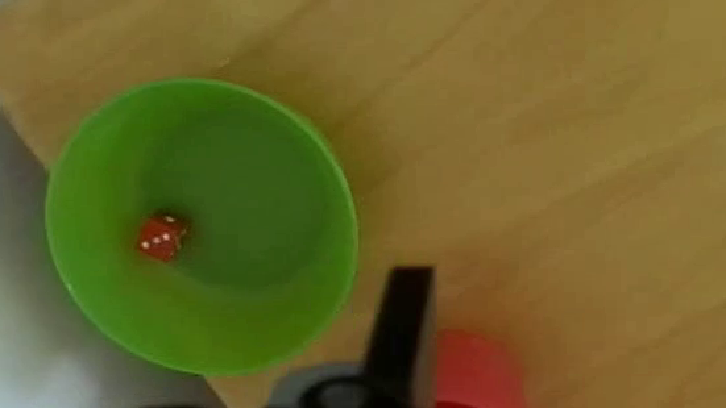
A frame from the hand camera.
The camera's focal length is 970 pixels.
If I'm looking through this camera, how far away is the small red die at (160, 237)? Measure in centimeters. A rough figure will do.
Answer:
42 centimeters
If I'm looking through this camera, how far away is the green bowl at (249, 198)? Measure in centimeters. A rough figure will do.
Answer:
42 centimeters
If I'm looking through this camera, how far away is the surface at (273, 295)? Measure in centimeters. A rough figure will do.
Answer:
43 centimeters
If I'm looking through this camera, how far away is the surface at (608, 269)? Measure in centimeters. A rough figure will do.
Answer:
41 centimeters
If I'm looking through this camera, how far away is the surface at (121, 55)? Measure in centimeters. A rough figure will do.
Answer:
41 centimeters
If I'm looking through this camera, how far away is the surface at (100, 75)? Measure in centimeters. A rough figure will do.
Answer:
42 centimeters
